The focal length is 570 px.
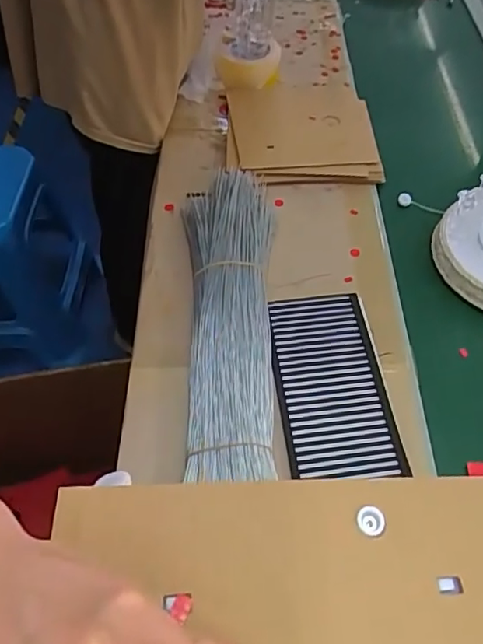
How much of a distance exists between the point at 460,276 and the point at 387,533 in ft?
1.790

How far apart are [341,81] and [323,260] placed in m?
0.428

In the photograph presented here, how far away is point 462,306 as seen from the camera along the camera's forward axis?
0.769 meters

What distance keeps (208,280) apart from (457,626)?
511 mm

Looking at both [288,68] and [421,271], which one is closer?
[421,271]

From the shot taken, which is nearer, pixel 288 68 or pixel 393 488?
pixel 393 488

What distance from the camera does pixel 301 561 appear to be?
253 millimetres

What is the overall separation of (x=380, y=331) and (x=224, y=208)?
0.268 metres

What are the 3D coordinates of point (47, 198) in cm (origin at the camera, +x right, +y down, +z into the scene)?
(-52.8, -34.1, 155.8)

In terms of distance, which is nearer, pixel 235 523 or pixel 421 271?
pixel 235 523

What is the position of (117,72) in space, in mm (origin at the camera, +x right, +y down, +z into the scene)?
(-175, -356, 788)

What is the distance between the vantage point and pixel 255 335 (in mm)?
643

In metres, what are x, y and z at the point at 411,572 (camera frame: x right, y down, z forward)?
(0.075, 0.109, 0.254)

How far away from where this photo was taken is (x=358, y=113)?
3.028 ft

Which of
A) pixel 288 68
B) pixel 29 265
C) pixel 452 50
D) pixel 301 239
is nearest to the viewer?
pixel 301 239

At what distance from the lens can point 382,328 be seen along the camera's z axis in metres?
0.707

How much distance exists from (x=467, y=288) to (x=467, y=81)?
0.597 metres

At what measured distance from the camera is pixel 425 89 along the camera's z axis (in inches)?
44.41

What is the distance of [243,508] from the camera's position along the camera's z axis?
0.849ft

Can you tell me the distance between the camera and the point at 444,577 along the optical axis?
0.253 metres

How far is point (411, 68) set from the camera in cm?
113.3

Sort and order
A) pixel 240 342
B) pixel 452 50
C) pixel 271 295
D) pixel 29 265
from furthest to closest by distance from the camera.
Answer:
pixel 29 265
pixel 452 50
pixel 271 295
pixel 240 342

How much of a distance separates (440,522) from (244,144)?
817 mm
